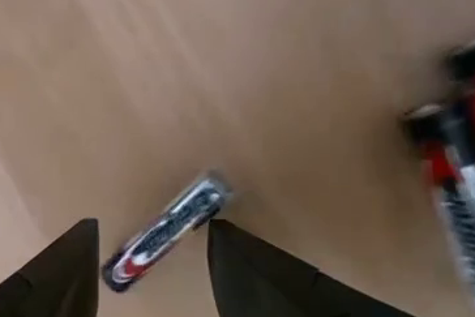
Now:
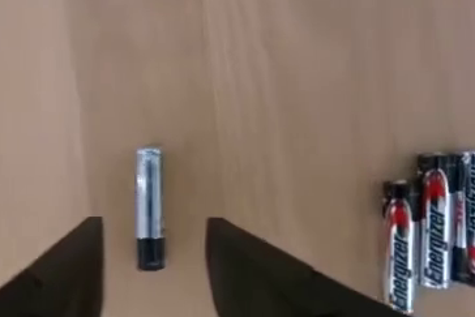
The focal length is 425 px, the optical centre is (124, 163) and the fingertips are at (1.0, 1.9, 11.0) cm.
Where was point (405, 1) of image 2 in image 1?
out of view
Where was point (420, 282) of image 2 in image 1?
out of view
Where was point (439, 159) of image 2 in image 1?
out of view
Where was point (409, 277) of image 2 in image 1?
out of view
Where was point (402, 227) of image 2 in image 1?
[453, 183]
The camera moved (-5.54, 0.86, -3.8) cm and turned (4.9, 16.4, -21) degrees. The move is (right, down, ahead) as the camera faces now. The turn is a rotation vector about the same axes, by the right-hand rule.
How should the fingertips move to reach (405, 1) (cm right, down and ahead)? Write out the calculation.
In image 1: out of view, so can't triangulate
Estimated depth ~ 13.4 cm
Right of the camera ~ 9.0 cm
Down from the camera ~ -5.2 cm
Offset = (right, down, depth) - fingertips = (9.0, -5.2, 13.4) - (1.0, 1.9, 11.0) = (8.0, -7.1, 2.4) cm
Would the fingertips close on that exact spot? no
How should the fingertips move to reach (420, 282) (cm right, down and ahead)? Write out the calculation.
In image 1: out of view, so can't triangulate
Estimated depth ~ 13.6 cm
Right of the camera ~ 9.6 cm
Down from the camera ~ 3.9 cm
Offset = (right, down, depth) - fingertips = (9.6, 3.9, 13.6) - (1.0, 1.9, 11.0) = (8.6, 2.0, 2.6) cm
Would the fingertips close on that exact spot? no
